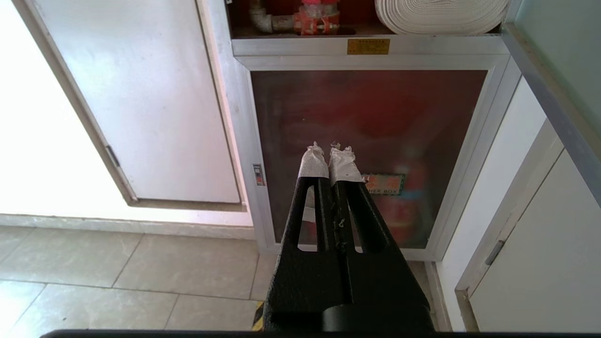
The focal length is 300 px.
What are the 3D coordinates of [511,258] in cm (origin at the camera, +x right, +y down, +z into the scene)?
(54.3, 22.9, 77.4)

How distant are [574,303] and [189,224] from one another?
137.4 cm

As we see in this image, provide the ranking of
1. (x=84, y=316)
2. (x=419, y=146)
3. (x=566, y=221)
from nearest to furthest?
(x=566, y=221) → (x=419, y=146) → (x=84, y=316)

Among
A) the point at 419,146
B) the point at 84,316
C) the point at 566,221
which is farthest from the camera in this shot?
the point at 84,316

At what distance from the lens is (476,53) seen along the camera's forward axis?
66.4 centimetres

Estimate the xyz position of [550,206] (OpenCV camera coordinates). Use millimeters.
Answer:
(531, 76, 635)

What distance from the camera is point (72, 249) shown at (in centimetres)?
144.9

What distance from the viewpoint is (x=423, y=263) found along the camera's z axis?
1.293 m

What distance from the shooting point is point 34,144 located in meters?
1.220

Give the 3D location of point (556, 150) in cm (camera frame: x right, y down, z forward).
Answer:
(52.3, -4.0, 61.2)

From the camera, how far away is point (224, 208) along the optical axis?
1.375m

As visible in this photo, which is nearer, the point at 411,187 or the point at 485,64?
the point at 485,64

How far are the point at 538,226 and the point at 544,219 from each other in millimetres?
27

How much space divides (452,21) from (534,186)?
1.353ft

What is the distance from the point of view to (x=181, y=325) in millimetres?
1169

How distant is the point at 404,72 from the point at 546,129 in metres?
0.312

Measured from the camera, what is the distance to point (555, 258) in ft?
2.018

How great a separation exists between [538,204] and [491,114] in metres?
0.236

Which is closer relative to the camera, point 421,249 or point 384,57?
point 384,57

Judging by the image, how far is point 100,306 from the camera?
1235 millimetres

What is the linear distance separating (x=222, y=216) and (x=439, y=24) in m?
1.118

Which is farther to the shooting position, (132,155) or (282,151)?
(132,155)

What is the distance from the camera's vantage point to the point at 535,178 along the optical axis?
66.9cm
